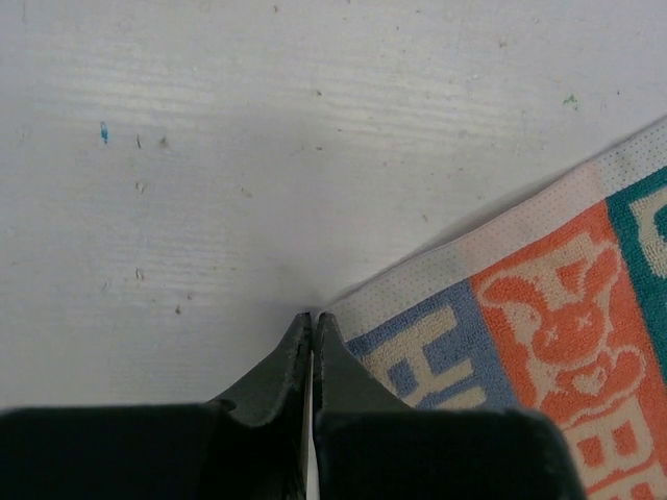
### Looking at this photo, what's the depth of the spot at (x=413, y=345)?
The z-distance from the camera to the spot at (x=413, y=345) is 0.152 m.

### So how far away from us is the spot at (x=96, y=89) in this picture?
The spot at (x=96, y=89) sits 0.126 m from the camera.

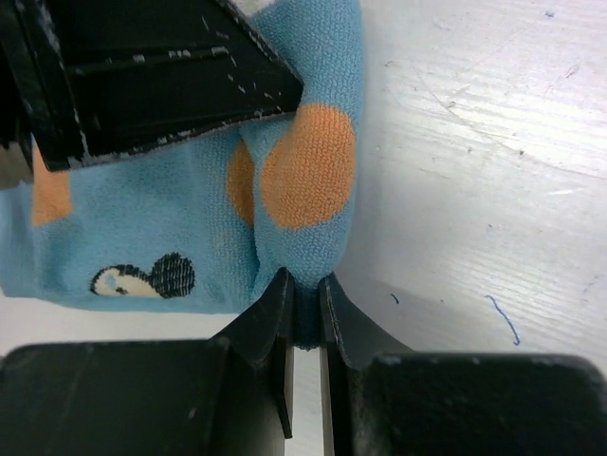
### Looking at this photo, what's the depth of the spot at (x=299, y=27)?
The z-distance from the camera to the spot at (x=299, y=27) is 0.131 m.

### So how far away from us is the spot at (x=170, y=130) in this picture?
The spot at (x=170, y=130) sits 0.110 m from the camera.

